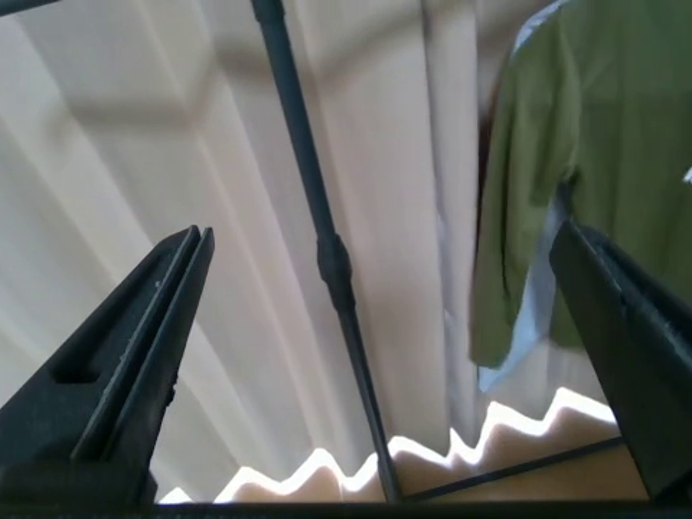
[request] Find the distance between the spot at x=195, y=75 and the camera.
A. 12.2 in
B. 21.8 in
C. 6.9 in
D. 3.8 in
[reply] B.
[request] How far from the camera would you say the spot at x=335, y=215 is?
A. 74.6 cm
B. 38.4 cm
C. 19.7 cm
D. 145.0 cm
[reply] A.
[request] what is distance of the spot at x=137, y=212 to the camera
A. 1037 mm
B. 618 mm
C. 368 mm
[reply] B.
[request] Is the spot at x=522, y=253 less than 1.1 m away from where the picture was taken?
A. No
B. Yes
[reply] B.
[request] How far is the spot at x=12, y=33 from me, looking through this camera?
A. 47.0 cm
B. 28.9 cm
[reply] A.
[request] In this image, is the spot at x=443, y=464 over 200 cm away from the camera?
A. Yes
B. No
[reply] B.
